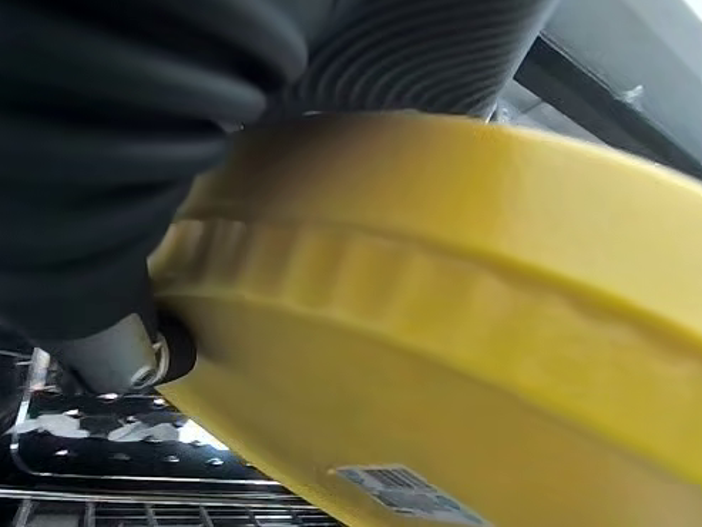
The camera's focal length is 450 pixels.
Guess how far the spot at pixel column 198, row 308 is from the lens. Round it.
Roughly 9cm.
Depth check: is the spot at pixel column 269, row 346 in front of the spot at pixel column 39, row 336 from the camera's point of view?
Nope.
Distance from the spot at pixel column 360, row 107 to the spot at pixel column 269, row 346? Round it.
Roughly 5cm.
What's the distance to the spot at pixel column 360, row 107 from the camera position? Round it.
Roughly 9cm.
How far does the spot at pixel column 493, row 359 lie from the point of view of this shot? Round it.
Roughly 8cm.
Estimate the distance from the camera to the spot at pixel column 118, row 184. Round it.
Roughly 6cm.
